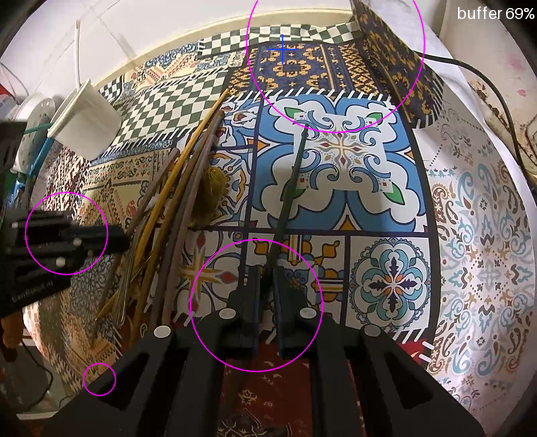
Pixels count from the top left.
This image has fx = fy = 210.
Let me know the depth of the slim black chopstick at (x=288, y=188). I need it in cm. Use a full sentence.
From the lens, the slim black chopstick at (x=288, y=188) is about 14.4 centimetres away.

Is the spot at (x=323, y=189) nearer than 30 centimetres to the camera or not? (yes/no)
yes

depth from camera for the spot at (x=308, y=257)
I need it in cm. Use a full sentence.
Measured from the camera, the spot at (x=308, y=257) is 12.9 centimetres away.

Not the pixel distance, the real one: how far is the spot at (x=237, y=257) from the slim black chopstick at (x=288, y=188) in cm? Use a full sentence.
The Euclidean distance from the spot at (x=237, y=257) to the slim black chopstick at (x=288, y=188) measures 6.0 centimetres.

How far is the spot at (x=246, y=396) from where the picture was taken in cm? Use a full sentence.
In camera coordinates, the spot at (x=246, y=396) has a depth of 10.8 centimetres.

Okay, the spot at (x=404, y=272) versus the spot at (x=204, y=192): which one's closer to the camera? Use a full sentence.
For the spot at (x=404, y=272) versus the spot at (x=204, y=192), closer to the camera is the spot at (x=404, y=272).

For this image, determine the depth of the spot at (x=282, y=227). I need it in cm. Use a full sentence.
Relative to the camera, the spot at (x=282, y=227) sits at a depth of 13.7 centimetres.

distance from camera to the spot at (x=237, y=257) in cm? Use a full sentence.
Measured from the camera, the spot at (x=237, y=257) is 13.9 centimetres away.

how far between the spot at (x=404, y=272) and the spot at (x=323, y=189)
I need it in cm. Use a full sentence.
The spot at (x=404, y=272) and the spot at (x=323, y=189) are 8.1 centimetres apart.

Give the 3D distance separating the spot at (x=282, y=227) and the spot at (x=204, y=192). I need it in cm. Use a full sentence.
As the crow flies, the spot at (x=282, y=227) to the spot at (x=204, y=192) is 6.3 centimetres.

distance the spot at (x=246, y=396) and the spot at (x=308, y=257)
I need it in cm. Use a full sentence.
The distance from the spot at (x=246, y=396) to the spot at (x=308, y=257) is 11.0 centimetres.

